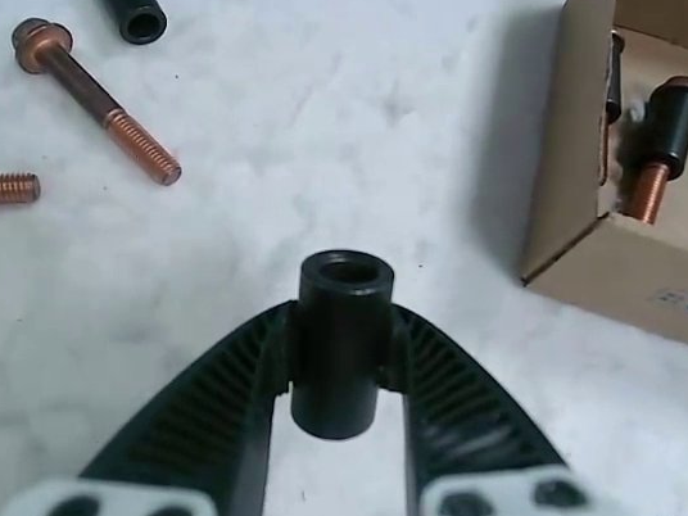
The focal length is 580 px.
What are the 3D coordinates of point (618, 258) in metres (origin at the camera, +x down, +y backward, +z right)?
(0.000, -0.167, 0.078)

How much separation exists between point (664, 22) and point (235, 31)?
7.06 inches

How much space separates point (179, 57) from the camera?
0.729 feet

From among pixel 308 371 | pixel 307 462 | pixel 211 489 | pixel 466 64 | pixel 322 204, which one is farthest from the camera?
pixel 466 64

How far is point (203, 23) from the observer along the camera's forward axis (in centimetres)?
23.1

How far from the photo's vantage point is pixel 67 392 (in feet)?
0.551

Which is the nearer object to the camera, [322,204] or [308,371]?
[308,371]

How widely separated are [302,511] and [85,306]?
8.8cm

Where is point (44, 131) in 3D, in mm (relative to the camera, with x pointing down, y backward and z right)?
(-44, -203, -104)

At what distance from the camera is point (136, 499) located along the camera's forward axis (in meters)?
0.078

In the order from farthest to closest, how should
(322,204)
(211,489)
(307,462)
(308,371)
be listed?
(322,204) → (307,462) → (308,371) → (211,489)

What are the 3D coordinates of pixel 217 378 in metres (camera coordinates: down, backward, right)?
(0.022, -0.107, -0.023)

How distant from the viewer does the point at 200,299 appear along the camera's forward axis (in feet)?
0.600

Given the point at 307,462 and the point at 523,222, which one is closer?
the point at 307,462

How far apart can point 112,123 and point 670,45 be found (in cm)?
23.1

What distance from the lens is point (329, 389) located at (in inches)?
4.94

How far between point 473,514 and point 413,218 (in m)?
0.133

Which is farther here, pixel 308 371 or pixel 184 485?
pixel 308 371

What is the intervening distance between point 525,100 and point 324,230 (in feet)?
0.335

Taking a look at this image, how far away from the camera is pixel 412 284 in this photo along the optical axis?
0.632 feet

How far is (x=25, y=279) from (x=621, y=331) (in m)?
0.190

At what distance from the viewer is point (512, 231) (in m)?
0.205

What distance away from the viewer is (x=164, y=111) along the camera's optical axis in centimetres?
21.1
